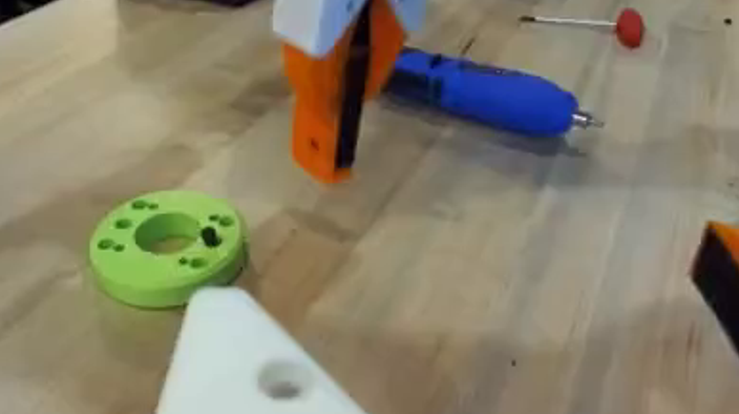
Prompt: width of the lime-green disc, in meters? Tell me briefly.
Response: The span of the lime-green disc from edge to edge is 0.09 metres.

